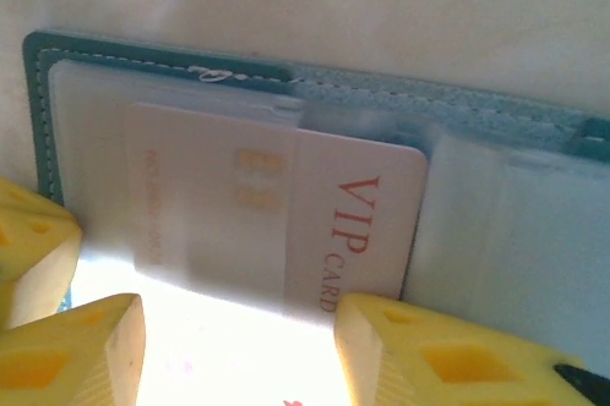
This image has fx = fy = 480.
The depth of the pale pink VIP credit card at pixel (286, 217) is 8.8 cm.
The lateral offset of the card holder at pixel (519, 219) from the gripper fingertips is 4.2 cm to the right.
The side-to-side move that centers the gripper on the pale pink VIP credit card at pixel (286, 217) is 0.7 cm to the right.
The distance from the camera to the card holder at pixel (519, 219) is 7.3 cm.
